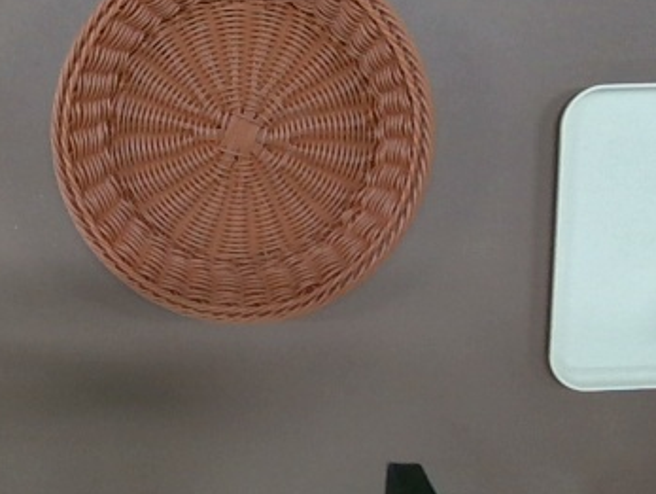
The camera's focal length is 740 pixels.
straight-line distance the surface at 426,443 to the surface at 17,458 (centimeters): 37.7
the surface at 630,284 distance from the surface at 532,470 (centimeters): 19.1
the surface at 426,443 camera range (centimeters): 69.0
true distance the surface at 426,352 to the surface at 167,95 (centimeters): 32.0
nearest pick (the surface at 51,131, the surface at 532,470): surface at 51,131
the surface at 17,458 z distance from camera (centimeters): 64.8
